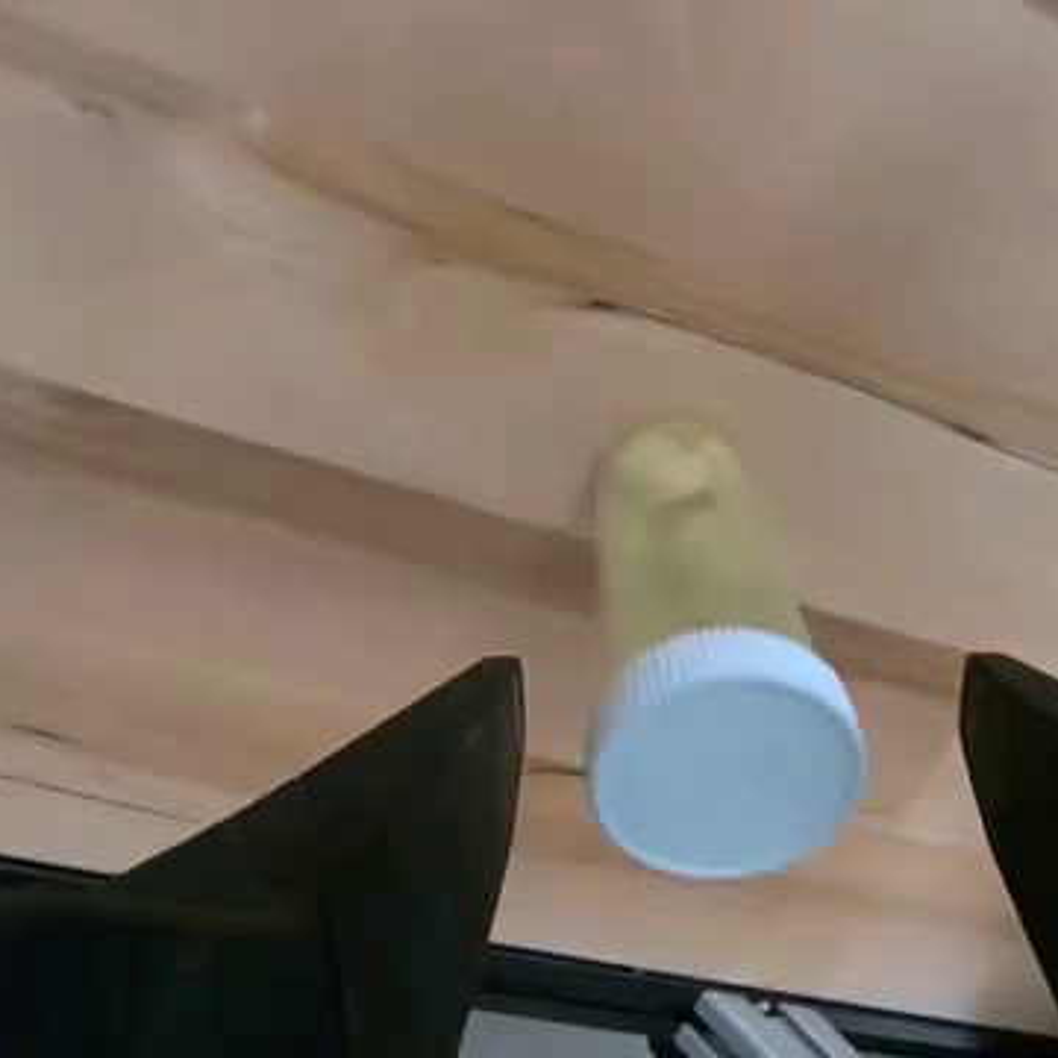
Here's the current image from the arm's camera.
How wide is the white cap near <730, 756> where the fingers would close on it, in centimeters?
approximately 2.6 centimeters
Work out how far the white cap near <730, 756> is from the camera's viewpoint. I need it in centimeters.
approximately 8.7 centimeters
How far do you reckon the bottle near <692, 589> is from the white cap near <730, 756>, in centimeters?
approximately 1.9 centimeters
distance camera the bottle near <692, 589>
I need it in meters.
approximately 0.100 meters
